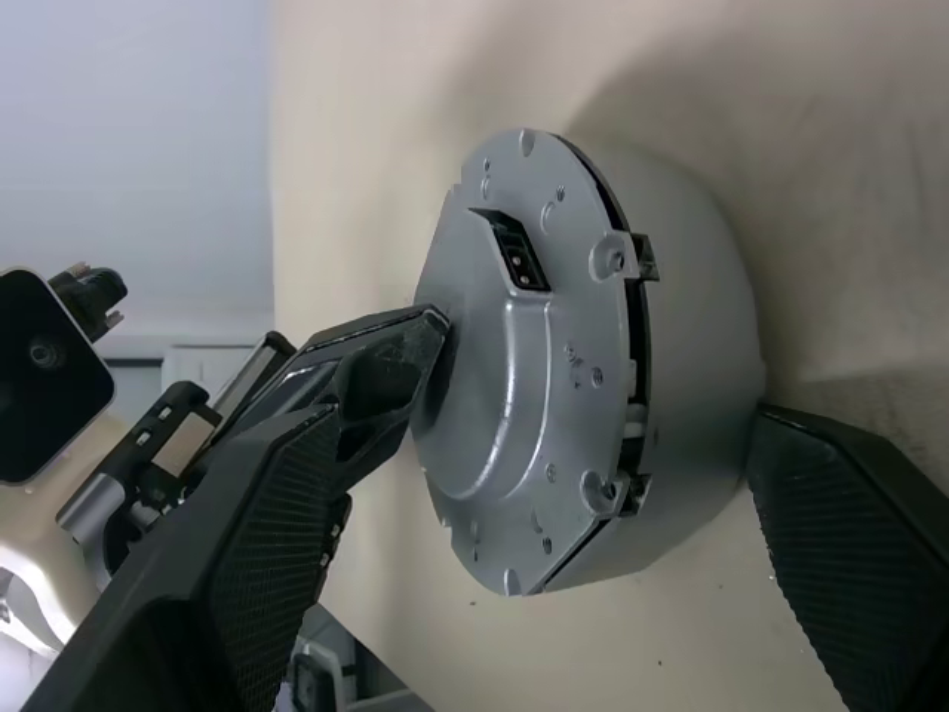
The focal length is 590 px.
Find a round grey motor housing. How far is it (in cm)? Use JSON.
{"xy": [582, 422], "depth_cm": 8.5}
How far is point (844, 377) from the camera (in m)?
0.087
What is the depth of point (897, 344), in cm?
7.9
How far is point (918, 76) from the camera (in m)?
0.077
